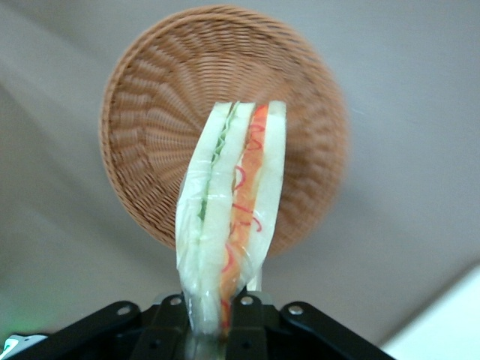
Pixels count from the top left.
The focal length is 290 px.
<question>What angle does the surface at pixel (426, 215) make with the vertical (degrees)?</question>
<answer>90</answer>
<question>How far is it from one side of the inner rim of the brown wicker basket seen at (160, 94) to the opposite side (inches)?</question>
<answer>11</answer>
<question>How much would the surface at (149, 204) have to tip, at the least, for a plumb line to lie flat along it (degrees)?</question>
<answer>36</answer>
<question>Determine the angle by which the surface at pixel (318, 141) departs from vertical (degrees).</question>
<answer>37</answer>
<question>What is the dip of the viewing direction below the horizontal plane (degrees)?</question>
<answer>72</answer>
